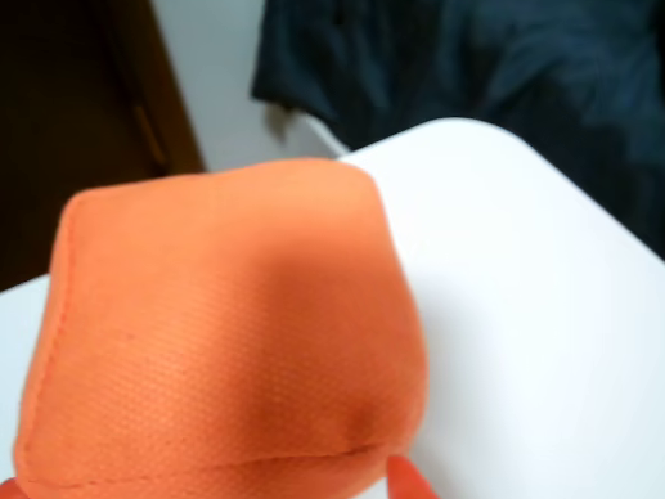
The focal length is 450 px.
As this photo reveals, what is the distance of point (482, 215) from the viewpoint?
0.159 meters

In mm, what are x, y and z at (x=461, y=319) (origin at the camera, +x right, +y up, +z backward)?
(41, -22, -140)

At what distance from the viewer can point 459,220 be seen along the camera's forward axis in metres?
0.158

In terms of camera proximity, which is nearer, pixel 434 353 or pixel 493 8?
pixel 434 353

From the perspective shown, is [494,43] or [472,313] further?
[494,43]

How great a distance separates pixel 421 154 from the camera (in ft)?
0.565

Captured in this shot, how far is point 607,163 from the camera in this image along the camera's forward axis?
30.9 cm

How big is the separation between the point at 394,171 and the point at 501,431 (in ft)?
0.311

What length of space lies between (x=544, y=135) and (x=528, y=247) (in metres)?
0.227

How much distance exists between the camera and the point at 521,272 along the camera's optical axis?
0.149 metres

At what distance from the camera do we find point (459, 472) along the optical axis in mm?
119

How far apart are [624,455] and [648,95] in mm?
275

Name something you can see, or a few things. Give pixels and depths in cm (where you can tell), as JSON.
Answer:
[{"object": "orange bean bag", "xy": [227, 355]}, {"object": "white table", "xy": [555, 328], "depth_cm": 14.0}]

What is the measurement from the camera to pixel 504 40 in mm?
356

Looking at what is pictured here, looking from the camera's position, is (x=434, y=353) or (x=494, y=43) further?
(x=494, y=43)

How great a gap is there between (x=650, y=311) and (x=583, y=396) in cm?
4.0

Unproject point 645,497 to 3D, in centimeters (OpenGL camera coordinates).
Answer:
(8.5, -6.7, -11.7)

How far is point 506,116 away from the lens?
1.188 ft
